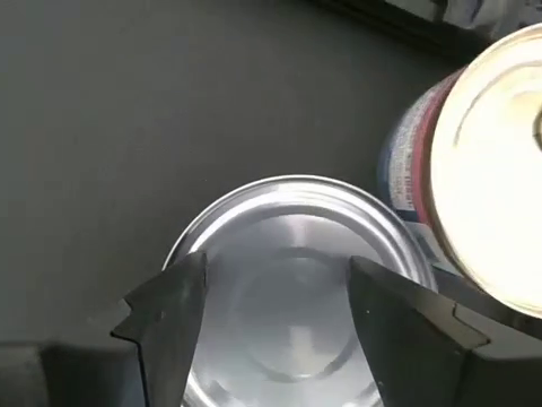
Does the pull-tab tin @ <525, 170> lie closer than 0.036 metres to the tips of the claw?
A. No
B. Yes
A
For the fingertips to meet the silver-topped tin @ <294, 283>, what sideways, vertical and forward/back shift is required?
0.003 metres to the right, 0.002 metres down and 0.005 metres back
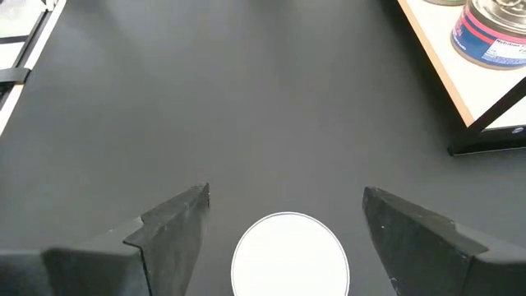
Does the white-topped can lie closer than 0.17 metres to the tips of the claw?
A. Yes
B. No
A
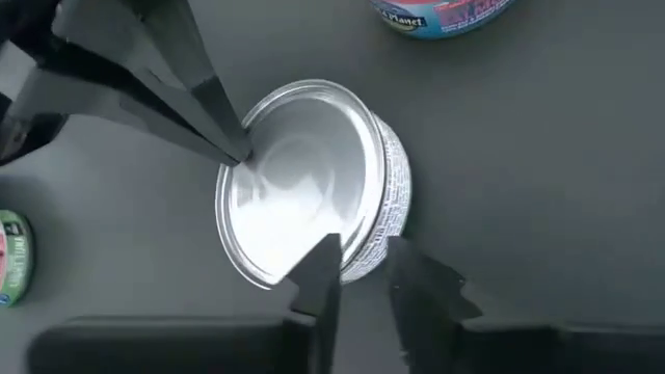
Does the lid @ <296, 192> lie closer than 0.07 metres to the tips of the claw?
A. Yes
B. No
A
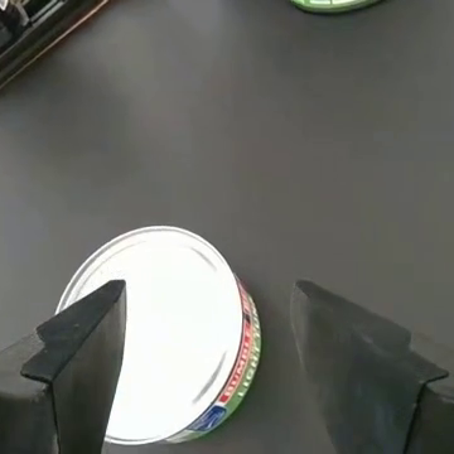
Does the white-topped tuna tin @ <165, 329> lie closer than 0.08 metres to the tips of the claw?
A. Yes
B. No
A
